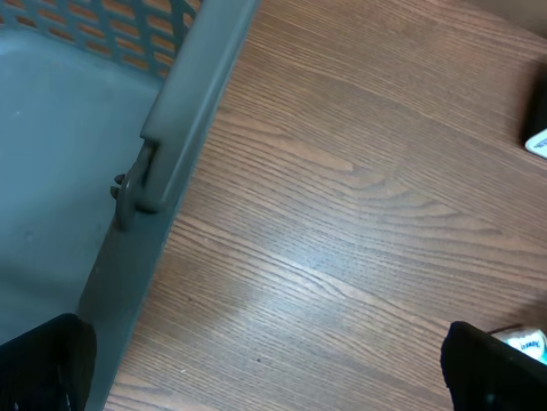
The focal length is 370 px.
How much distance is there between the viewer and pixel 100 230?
0.36m

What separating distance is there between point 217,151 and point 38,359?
0.33 m

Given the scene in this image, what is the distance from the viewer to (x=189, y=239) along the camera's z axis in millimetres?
373

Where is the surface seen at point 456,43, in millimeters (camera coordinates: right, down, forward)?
(220, -194, 449)

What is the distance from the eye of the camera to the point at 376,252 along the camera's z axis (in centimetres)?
39.8

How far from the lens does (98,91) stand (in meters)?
0.38

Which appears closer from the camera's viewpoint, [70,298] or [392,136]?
[70,298]

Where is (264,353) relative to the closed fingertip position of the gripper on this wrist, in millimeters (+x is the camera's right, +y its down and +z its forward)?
(-5, 113, 273)

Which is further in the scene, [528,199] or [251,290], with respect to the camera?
[528,199]

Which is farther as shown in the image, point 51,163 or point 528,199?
point 528,199

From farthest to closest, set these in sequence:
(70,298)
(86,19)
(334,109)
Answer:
1. (334,109)
2. (70,298)
3. (86,19)

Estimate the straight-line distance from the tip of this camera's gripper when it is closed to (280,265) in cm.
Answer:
28.8

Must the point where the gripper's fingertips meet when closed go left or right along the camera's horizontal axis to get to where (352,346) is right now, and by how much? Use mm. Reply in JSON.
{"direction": "right", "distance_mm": 85}

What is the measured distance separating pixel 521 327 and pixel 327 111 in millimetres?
319

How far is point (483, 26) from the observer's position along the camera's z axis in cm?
45.7

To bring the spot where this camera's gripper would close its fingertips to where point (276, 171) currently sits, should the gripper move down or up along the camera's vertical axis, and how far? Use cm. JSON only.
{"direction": "up", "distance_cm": 7.0}

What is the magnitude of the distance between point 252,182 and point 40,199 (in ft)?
0.69

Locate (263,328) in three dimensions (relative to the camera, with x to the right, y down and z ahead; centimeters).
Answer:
(-1.0, 12.3, 37.1)

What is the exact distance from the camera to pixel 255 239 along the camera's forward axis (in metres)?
0.38

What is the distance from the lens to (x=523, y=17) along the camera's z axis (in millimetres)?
460

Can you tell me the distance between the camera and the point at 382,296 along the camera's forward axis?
392 millimetres

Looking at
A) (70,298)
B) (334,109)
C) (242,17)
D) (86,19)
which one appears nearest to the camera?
(242,17)

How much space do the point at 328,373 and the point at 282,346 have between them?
5.5cm

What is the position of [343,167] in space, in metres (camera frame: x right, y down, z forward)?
(0.076, -0.042, 0.407)

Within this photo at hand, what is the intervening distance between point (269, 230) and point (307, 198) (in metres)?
0.05

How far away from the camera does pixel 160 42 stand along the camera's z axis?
12.33 inches

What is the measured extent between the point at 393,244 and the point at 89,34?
36.8 centimetres
